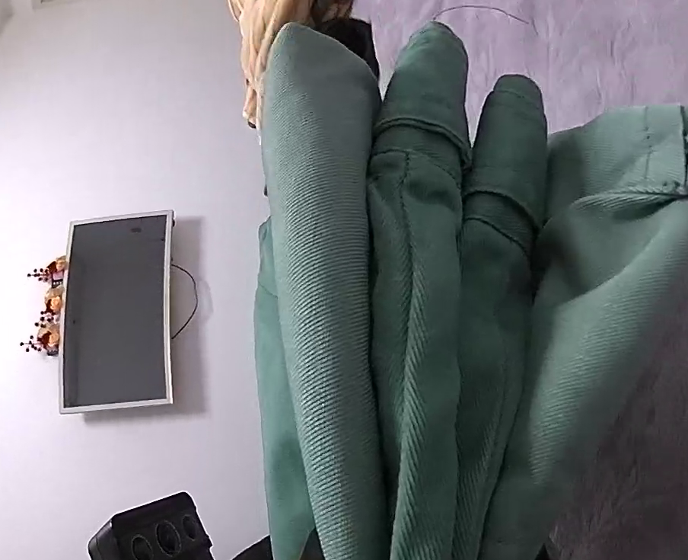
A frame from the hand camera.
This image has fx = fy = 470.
### Give the depth of the wall TV near (116, 314) relative to the camera. Roughly is fine.
In camera coordinates, the wall TV near (116, 314) has a depth of 1.5 metres.

### Give the depth of the spot at (68, 91) relative to the camera. Roughly is fine.
In camera coordinates, the spot at (68, 91) has a depth of 1.9 metres.

### Give the depth of the spot at (240, 330) relative to the camera. Roughly is fine.
In camera coordinates, the spot at (240, 330) has a depth of 1.7 metres.

